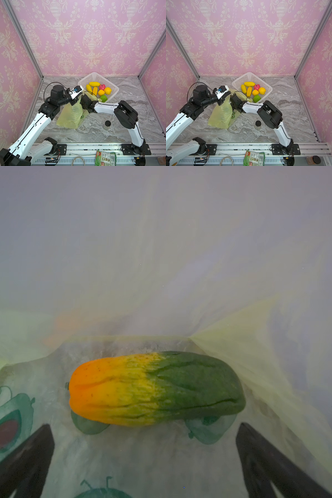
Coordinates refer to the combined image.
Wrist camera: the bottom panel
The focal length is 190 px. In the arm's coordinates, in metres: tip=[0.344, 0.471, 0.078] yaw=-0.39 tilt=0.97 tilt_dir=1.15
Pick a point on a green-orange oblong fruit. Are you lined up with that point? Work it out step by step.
Green-orange oblong fruit: pixel (155, 387)
Going straight down, the gripper lands at: (138, 435)
Offset right in the image ≈ 0.010 m
Offset up in the image ≈ 0.026 m
Image right, in the arm's axes = (cos(yaw), sin(yaw)) = (cos(-0.39), sin(-0.39)) = (0.925, -0.380)
Image up, in the arm's axes = (-sin(yaw), cos(yaw)) = (0.380, 0.925)
Move = offset right * image right + offset up * image up = 0.010 * (0.925, -0.380) + 0.026 * (0.380, 0.925) = (0.019, 0.020) m
New position = tip + move = (0.344, 0.471) + (0.019, 0.020) = (0.363, 0.491) m
Distance to move = sqrt(0.019^2 + 0.020^2) = 0.028 m
Lined up (within 0.02 m)? 0.028 >= 0.02, so no
